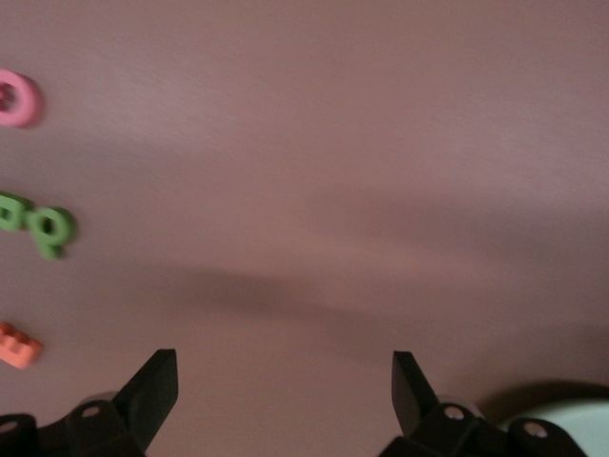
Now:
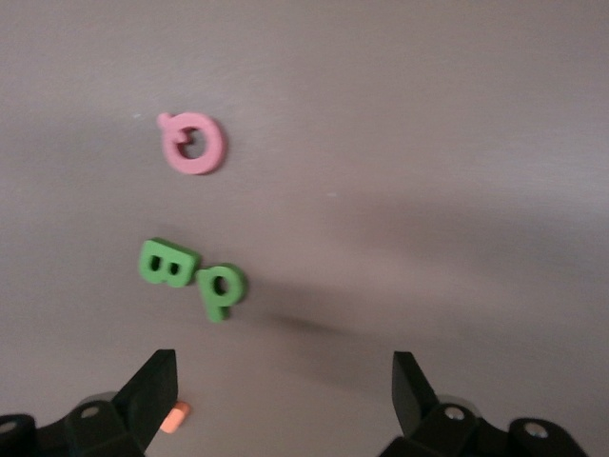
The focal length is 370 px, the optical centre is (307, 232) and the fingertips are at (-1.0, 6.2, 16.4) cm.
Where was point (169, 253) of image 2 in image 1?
out of view
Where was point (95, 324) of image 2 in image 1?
out of view
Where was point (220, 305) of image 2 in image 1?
[50, 243]
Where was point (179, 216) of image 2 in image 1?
[5, 167]
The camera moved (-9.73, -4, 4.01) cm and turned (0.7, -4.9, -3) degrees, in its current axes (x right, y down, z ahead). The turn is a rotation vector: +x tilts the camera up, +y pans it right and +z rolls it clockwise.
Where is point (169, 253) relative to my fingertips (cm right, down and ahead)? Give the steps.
Match in image 1: out of view, so can't triangulate
Depth by eye ≈ 21.1 cm
Right of the camera = (x - centre x) * depth / focal length = (169 - 307) * 21.1 / 370 = -7.9 cm
Down from the camera = (y - centre y) * depth / focal length = (253 - 232) * 21.1 / 370 = 1.2 cm
From the fingertips = (right, down, depth) - fingertips = (-7.9, 1.2, 21.1) - (-1.0, 6.2, 16.4) = (-6.9, -5.0, 4.7) cm
Between the fingers? no
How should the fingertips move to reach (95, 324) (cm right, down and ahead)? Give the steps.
Match in image 1: out of view, so can't triangulate
Depth by eye ≈ 23.5 cm
Right of the camera = (x - centre x) * depth / focal length = (95 - 307) * 23.5 / 370 = -13.5 cm
Down from the camera = (y - centre y) * depth / focal length = (324 - 232) * 23.5 / 370 = 5.8 cm
From the fingertips = (right, down, depth) - fingertips = (-13.5, 5.8, 23.5) - (-1.0, 6.2, 16.4) = (-12.5, -0.4, 7.1) cm
Between the fingers? no
